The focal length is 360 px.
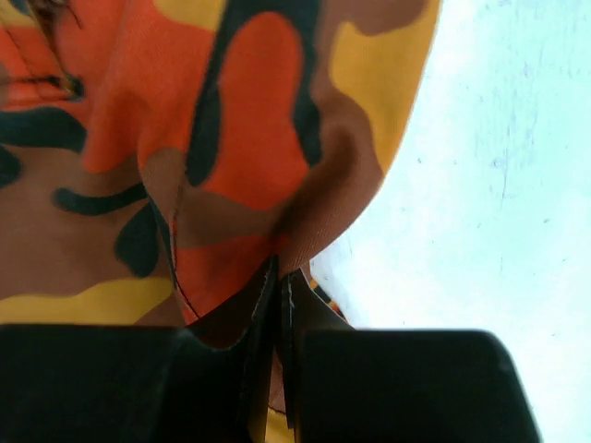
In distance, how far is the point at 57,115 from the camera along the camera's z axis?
0.409 feet

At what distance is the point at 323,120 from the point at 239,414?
0.333ft

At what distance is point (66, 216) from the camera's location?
0.13m

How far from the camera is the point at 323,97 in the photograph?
130mm

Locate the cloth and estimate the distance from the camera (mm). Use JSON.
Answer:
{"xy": [231, 111], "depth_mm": 127}

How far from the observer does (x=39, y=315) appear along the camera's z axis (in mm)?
138

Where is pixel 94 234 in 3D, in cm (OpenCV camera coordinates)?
(-7.7, 0.3, 13.7)

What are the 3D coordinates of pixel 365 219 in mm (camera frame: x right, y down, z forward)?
(33, -4, 171)

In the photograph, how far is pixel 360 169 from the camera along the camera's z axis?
5.24 inches

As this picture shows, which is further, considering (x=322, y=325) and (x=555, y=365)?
(x=555, y=365)

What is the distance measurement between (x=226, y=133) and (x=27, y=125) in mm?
69

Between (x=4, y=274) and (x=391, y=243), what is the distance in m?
0.16

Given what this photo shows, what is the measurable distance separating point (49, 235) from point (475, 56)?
0.599ft

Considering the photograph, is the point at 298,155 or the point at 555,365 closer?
the point at 298,155

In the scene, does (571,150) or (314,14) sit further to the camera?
(571,150)

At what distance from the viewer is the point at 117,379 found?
0.102 ft

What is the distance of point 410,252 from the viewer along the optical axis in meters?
0.18

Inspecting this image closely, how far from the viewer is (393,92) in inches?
5.40
